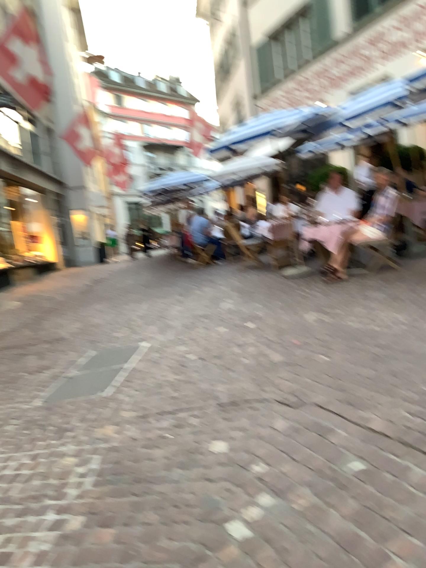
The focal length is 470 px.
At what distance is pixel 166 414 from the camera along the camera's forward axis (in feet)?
10.3

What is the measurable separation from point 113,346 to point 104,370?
73cm

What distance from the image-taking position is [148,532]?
2.04 metres

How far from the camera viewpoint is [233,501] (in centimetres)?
214

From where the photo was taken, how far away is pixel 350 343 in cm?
376

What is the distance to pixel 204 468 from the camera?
244 centimetres

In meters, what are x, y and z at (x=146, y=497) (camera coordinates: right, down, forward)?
(-0.32, 1.06, 2.29)

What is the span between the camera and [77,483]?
2520 millimetres

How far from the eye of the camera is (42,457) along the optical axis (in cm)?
289

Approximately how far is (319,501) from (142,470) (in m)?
0.98

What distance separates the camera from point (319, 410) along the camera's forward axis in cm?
277

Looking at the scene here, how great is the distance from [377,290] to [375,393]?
184 cm

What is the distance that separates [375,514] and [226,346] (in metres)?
2.51

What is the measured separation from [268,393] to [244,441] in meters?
0.59

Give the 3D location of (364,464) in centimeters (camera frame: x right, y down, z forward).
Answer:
(71, 86, 220)

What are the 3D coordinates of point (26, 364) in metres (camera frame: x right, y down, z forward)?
(-1.92, 0.89, 4.90)

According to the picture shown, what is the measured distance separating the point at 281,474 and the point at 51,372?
294 cm

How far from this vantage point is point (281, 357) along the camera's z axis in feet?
12.4
